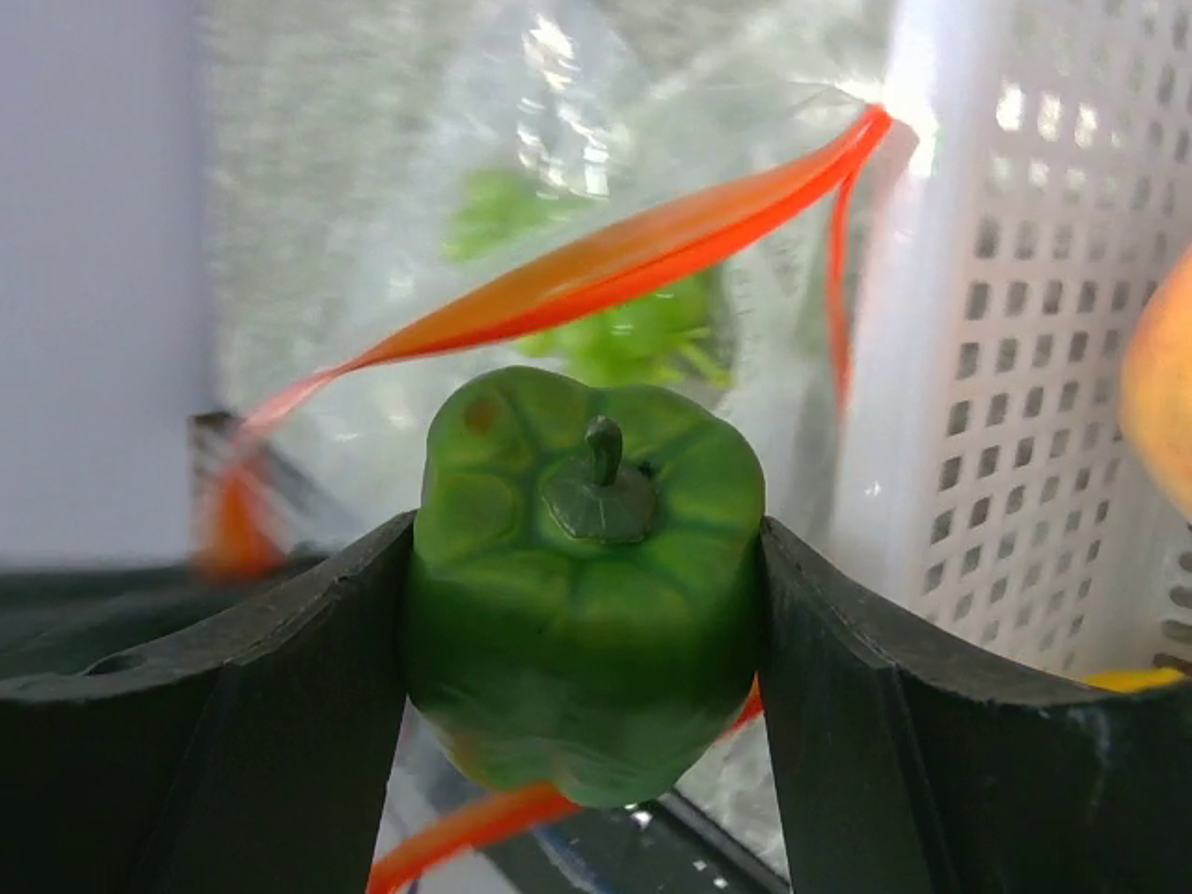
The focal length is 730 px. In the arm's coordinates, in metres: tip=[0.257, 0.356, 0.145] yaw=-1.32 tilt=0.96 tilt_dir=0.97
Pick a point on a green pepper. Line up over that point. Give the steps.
Green pepper: at (582, 619)
Spot straight below the gripper: (860, 440)
Offset right in the picture ≈ 0.024 m, ignoring height (the point only appears left of the landing spot because of the viewpoint)
Offset up in the picture ≈ -0.002 m
Picture right, in the arm's axes = (cos(yaw), sin(yaw)) = (cos(-1.32), sin(-1.32)) = (0.248, -0.969)
Picture up, in the arm's axes = (-sin(yaw), cos(yaw)) = (0.969, 0.248)
Move = offset right × picture right + offset up × picture up = 0.024 × (0.248, -0.969) + (-0.002) × (0.969, 0.248) = (0.004, -0.024) m
Goal = tip + move = (0.257, 0.356) + (0.004, -0.024) = (0.261, 0.332) m
Length of the move = √(0.004² + (-0.024)²) = 0.024 m
Lined up before the move (within 0.02 m)? 0.024 ≥ 0.02, so no
